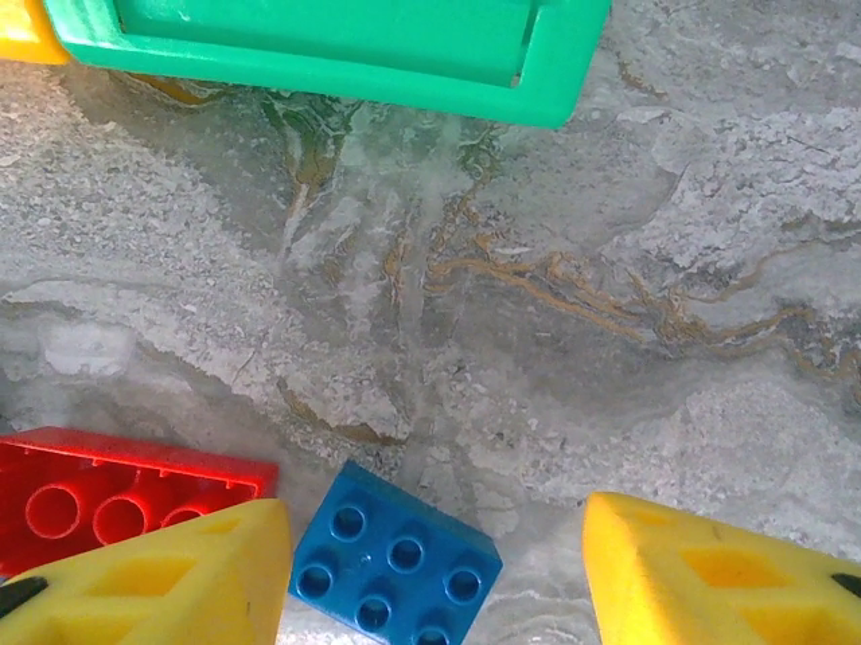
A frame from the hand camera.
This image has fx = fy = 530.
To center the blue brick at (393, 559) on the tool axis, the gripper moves 1.0 cm to the left and 3.3 cm down.
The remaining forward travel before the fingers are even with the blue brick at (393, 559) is 2.0 cm.
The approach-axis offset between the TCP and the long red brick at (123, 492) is 2.9 cm.
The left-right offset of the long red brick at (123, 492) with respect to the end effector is 7.7 cm to the left.
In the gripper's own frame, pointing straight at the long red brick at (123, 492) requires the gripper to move down.
